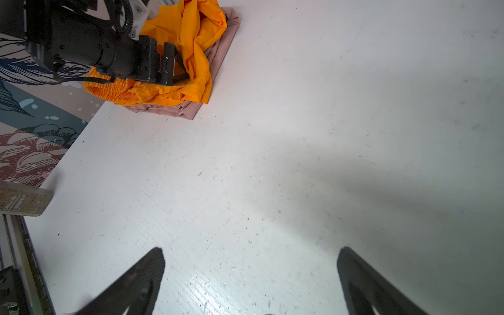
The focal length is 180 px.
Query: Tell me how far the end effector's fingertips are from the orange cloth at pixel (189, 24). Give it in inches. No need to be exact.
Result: Roughly 15 inches.
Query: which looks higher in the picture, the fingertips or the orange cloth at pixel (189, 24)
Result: The orange cloth at pixel (189, 24).
